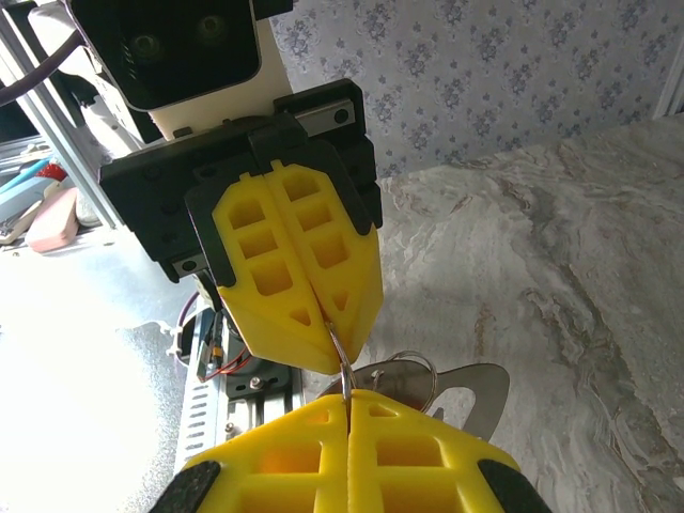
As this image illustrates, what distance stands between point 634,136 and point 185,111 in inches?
30.28

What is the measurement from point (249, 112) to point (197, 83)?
0.034m

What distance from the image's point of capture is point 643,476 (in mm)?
329

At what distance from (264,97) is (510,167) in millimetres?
599

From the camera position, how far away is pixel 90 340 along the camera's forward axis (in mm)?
535

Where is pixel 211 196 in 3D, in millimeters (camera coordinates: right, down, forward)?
(-43, -20, 134)

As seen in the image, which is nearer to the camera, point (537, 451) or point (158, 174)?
point (158, 174)

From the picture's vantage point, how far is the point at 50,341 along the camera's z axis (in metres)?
0.545

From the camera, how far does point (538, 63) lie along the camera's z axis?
678mm

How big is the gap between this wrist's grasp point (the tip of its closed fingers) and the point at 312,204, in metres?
0.065

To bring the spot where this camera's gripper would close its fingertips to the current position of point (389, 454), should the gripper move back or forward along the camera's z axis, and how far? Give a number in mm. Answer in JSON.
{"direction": "back", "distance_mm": 21}

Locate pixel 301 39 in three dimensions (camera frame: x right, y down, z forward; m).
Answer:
(-0.060, -0.313, 0.596)

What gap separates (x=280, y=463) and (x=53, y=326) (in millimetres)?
626

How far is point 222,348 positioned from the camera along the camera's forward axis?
49.1 cm

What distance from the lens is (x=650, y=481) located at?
1.070 feet

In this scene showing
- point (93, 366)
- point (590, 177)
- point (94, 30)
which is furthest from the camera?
point (590, 177)

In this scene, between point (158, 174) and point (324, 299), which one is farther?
point (158, 174)

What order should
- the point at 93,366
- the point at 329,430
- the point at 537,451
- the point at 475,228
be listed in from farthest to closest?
1. the point at 475,228
2. the point at 93,366
3. the point at 537,451
4. the point at 329,430

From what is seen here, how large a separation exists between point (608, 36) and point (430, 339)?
0.597 meters

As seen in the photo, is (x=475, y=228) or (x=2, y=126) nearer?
(x=475, y=228)

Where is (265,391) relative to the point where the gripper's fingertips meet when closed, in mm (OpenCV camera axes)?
(-83, 107, 346)

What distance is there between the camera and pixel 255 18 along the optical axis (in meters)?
0.121

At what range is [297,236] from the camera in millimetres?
126

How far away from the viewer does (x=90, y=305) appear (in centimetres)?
58.4

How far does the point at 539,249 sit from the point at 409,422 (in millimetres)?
512

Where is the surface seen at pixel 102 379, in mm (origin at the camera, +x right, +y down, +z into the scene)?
(-283, 144, 485)

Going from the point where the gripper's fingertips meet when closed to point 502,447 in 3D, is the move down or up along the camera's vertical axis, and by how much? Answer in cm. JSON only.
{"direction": "down", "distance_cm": 13.1}
